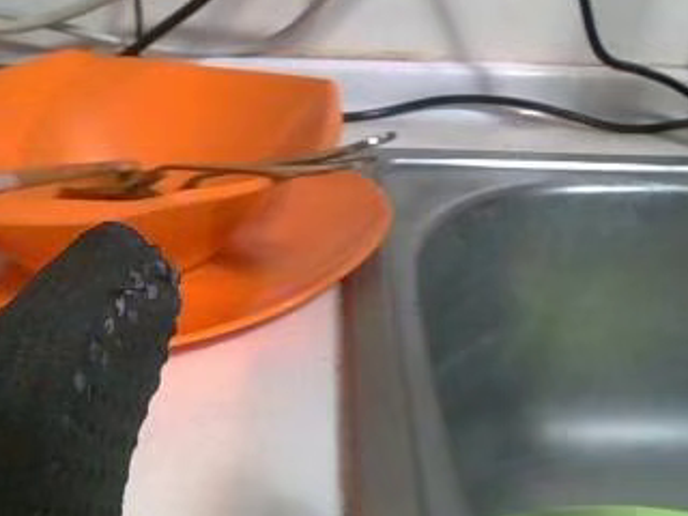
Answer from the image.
| closest to lens, the spot at (130, 396) or the spot at (671, 119) | The spot at (130, 396). |
| Distance (the spot at (130, 396), the spot at (671, 119)) | 20.8 inches. |
| camera-to-spot at (469, 514) distance | 10.1 inches. |
